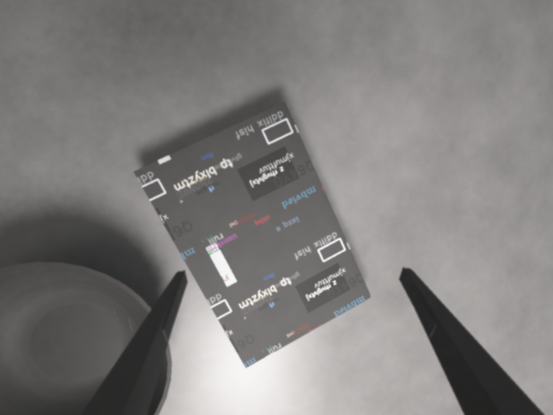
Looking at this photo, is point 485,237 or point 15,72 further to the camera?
point 485,237

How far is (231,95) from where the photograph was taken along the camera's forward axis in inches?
8.79

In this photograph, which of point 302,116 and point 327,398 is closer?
point 302,116

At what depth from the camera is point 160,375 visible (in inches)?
8.23

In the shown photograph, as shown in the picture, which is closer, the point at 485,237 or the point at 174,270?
the point at 174,270

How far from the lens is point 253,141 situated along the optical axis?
21.5 centimetres

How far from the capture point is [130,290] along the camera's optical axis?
7.39 inches

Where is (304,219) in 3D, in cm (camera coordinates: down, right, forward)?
(1.0, 2.3, 23.0)

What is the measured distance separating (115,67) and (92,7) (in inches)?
1.68

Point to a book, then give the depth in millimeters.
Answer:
(256, 232), 224 millimeters

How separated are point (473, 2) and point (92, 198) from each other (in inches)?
14.70

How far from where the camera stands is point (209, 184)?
0.699 ft

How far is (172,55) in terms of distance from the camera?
21.3 cm

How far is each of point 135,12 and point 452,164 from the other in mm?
302

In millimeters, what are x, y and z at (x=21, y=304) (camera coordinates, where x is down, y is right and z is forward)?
(72, -191, 205)

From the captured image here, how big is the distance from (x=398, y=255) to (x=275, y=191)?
14.0cm

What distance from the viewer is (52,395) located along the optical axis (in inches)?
8.64

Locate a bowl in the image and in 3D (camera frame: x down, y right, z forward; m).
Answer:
(63, 338), at (0.104, -0.170, 0.218)

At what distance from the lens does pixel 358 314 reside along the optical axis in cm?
26.6
